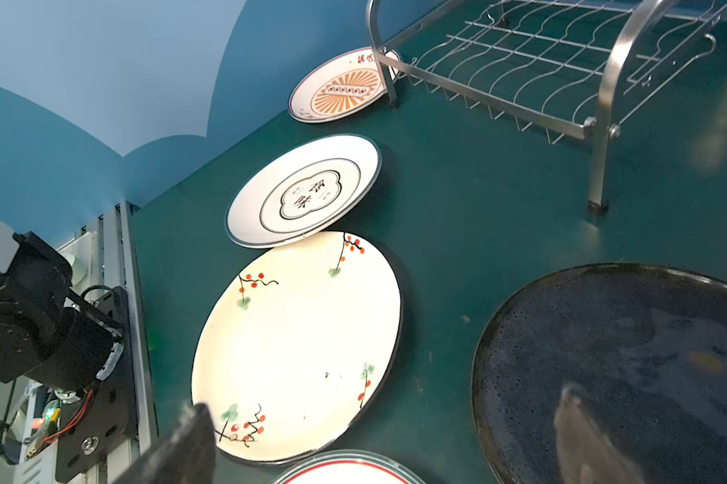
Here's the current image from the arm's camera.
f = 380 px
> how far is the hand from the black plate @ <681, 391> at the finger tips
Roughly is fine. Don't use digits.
twenty-three centimetres
